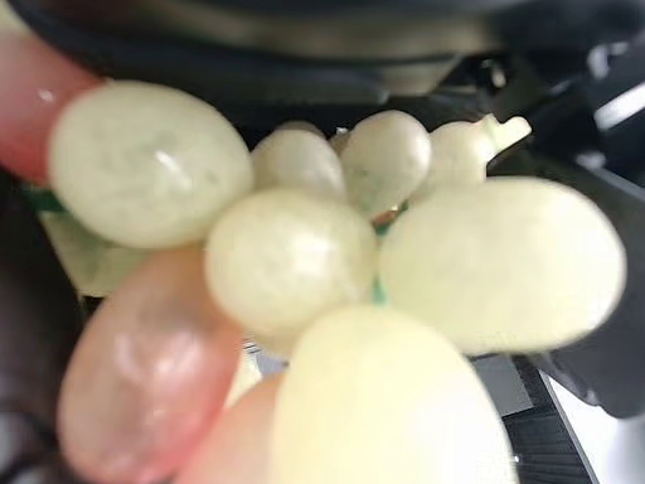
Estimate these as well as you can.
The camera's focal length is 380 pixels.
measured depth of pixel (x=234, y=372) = 65 mm
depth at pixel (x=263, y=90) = 58 mm
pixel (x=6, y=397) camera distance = 64 mm
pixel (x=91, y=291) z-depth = 79 mm
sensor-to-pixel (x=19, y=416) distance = 65 mm
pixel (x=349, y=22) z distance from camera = 47 mm
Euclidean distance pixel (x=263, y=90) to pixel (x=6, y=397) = 65 mm
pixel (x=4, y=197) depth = 68 mm
